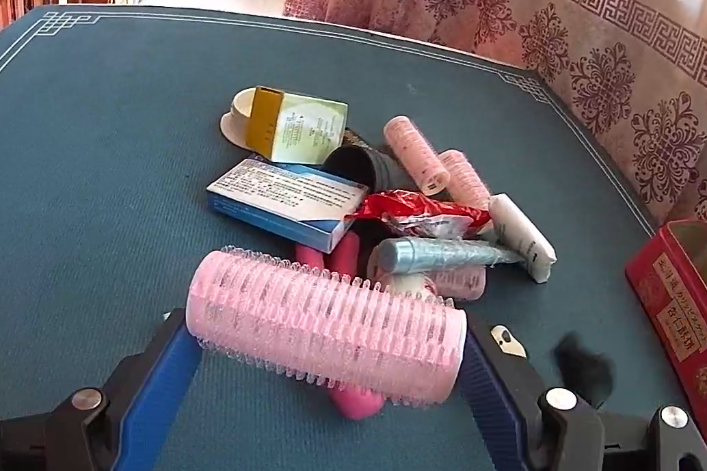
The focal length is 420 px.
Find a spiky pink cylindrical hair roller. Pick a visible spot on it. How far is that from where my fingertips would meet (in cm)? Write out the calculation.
Where the fingertips would meet: pixel (323, 312), depth ≈ 13.1 cm
Spiky pink cylindrical hair roller: pixel (327, 326), depth ≈ 9.4 cm
Ahead = object depth − fingertip depth = 9.4 − 13.1 = -3.7 cm
Right of the fingertips ≈ 0.1 cm
Down from the fingertips ≈ -0.6 cm
Distance = √(ahead² + right² + down²) = √((-3.7)² + 0.1² + (-0.6)²) = 3.7 cm
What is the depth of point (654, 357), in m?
0.24
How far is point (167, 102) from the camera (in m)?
0.33
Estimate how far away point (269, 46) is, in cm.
44.9
